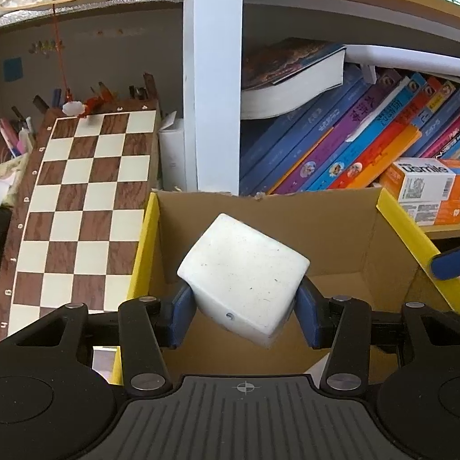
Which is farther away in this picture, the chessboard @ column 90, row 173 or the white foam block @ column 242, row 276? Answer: the chessboard
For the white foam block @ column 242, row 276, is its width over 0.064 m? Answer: nope
